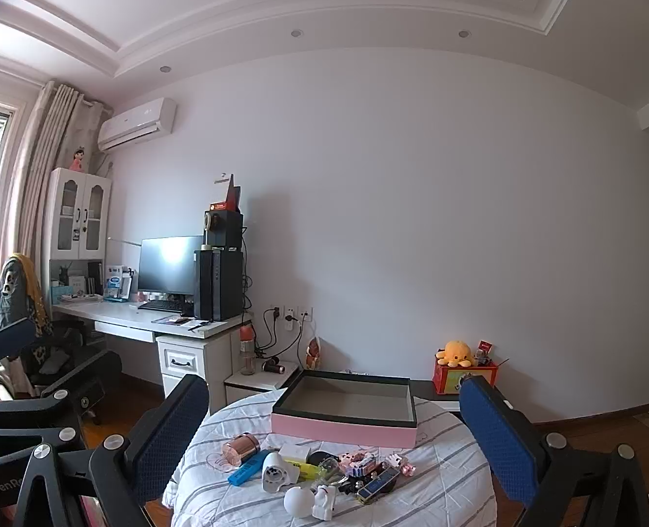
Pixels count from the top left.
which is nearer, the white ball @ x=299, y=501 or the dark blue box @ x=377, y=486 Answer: white ball
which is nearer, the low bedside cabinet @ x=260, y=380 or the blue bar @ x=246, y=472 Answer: blue bar
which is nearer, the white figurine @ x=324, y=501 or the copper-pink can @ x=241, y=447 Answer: white figurine
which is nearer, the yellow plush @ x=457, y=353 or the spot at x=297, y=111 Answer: yellow plush @ x=457, y=353
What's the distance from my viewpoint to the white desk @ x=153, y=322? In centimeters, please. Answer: 133.7
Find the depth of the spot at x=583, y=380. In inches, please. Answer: 52.5
